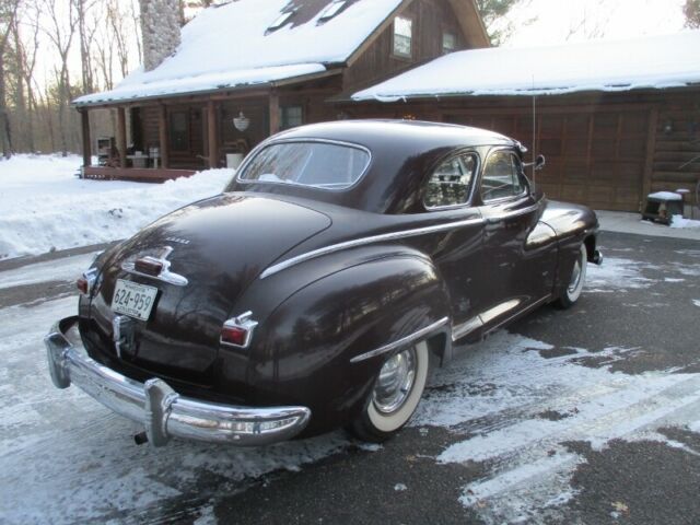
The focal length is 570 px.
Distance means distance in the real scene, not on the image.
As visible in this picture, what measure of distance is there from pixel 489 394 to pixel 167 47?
2223 centimetres

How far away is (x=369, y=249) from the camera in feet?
9.41

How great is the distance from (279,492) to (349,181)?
1.69 metres

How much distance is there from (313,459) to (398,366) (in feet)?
2.10

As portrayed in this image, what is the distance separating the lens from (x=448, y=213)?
3.44 m

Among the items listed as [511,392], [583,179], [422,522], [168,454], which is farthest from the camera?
[583,179]

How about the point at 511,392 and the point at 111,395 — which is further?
the point at 511,392

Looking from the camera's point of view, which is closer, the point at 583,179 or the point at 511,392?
the point at 511,392

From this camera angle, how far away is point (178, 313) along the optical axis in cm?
253

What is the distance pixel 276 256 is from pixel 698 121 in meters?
11.9

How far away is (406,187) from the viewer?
324cm

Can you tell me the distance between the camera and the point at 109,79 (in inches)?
1801

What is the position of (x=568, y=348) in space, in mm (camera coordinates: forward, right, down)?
(4375, 1662, 654)

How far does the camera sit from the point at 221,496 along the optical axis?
100 inches

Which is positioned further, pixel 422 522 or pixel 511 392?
pixel 511 392

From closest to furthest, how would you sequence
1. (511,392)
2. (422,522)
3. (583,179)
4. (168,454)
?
(422,522), (168,454), (511,392), (583,179)

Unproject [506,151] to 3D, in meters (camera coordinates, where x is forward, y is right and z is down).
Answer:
(4.27, 1.17, -0.83)

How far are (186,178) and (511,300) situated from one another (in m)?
10.6

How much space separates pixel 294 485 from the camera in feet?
8.64

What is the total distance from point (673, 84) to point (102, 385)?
11.4 m

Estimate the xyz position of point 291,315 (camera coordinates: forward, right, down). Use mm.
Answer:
(2385, -243, 220)

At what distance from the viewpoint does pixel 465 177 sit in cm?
371

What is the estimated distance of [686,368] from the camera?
4.02 metres
